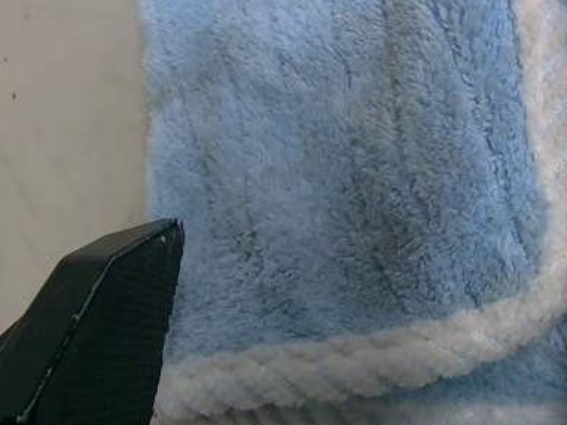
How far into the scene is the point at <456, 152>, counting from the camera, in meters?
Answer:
0.087 meters.
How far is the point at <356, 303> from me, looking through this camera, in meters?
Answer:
0.092 meters.
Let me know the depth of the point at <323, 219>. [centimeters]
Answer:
9.8 centimeters.
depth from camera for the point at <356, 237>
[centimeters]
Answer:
9.4 centimeters.
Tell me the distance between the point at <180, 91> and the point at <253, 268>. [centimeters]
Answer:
3.8 centimeters.
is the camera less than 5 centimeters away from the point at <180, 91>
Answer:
No.
